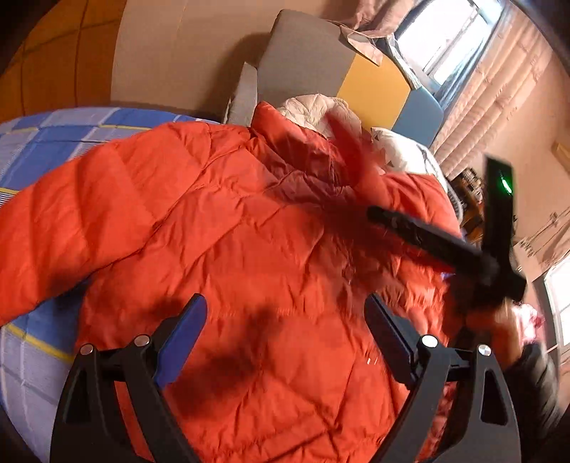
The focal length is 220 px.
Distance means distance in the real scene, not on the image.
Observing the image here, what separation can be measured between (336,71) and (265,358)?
3.587 feet

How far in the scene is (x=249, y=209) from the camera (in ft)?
0.739

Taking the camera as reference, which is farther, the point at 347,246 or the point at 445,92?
the point at 445,92

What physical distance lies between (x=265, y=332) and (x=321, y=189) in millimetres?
218

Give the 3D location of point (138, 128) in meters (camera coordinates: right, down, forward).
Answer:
(-0.250, -0.191, 0.278)

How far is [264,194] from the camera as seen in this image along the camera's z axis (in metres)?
0.252

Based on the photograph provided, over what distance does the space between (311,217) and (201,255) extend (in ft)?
0.454

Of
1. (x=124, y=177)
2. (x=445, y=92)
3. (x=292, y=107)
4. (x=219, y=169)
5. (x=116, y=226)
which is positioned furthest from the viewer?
(x=445, y=92)

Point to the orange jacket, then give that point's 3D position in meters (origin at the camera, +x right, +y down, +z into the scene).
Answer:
(221,228), at (-0.057, -0.011, 0.194)

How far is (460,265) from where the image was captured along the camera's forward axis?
15.0cm

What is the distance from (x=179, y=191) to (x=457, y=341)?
0.331 metres

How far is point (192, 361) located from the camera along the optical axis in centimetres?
12.4

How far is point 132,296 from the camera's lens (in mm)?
132

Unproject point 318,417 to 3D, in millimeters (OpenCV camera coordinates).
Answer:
(26, 137, 127)

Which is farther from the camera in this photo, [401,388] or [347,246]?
[347,246]

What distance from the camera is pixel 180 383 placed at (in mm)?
112

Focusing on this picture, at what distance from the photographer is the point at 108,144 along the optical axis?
0.600ft

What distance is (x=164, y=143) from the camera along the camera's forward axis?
8.79 inches
